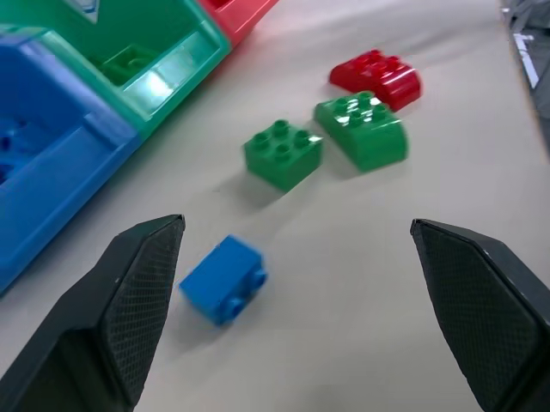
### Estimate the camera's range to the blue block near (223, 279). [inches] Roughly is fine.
5 inches

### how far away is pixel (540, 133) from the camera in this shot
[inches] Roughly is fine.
8 inches

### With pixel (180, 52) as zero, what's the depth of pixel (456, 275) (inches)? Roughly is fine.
-6 inches

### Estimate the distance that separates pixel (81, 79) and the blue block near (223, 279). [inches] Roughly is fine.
5 inches

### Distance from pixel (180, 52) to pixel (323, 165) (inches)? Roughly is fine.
5 inches

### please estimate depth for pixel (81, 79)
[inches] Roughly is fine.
7 inches

